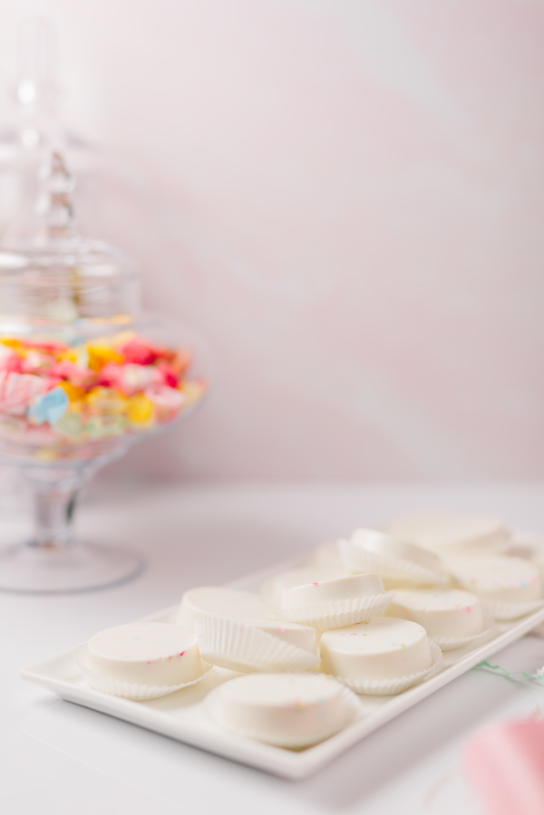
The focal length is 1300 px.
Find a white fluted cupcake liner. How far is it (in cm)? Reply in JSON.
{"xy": [289, 737], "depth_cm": 45.4}
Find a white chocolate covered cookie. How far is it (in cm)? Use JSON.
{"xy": [282, 706], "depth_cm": 45.2}
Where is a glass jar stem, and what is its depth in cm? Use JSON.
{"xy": [54, 507], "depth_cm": 70.3}
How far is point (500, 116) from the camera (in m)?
0.87
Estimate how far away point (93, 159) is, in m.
0.87
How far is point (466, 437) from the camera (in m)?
0.92
